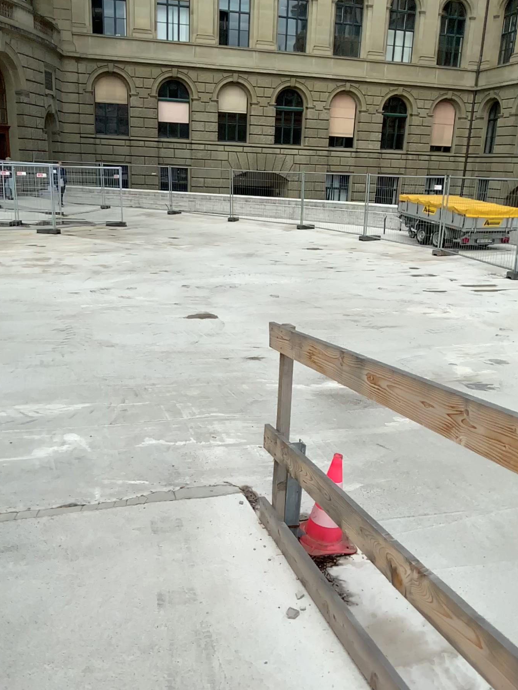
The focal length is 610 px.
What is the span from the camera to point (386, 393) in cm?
184

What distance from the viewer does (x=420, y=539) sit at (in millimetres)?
3220

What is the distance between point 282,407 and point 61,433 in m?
2.00

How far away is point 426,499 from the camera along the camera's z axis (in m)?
3.57

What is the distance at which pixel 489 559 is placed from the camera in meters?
3.09

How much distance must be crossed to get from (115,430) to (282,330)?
2.04 m

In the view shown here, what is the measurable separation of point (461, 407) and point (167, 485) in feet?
8.04

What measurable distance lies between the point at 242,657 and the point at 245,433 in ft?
7.61

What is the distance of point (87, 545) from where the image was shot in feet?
9.51

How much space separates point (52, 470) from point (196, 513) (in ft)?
3.53

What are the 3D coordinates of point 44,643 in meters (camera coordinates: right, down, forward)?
(-0.78, 1.08, 2.21)

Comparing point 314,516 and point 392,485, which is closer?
point 314,516

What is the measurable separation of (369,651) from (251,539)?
102cm

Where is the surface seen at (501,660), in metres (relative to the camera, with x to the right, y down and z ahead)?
(0.54, 0.71, 1.36)

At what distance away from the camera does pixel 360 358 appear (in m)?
2.03

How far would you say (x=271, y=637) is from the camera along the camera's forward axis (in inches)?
88.2

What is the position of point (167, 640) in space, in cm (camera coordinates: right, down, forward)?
(-33, 108, 222)

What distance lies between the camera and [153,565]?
2.73m

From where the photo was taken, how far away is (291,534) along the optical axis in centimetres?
306
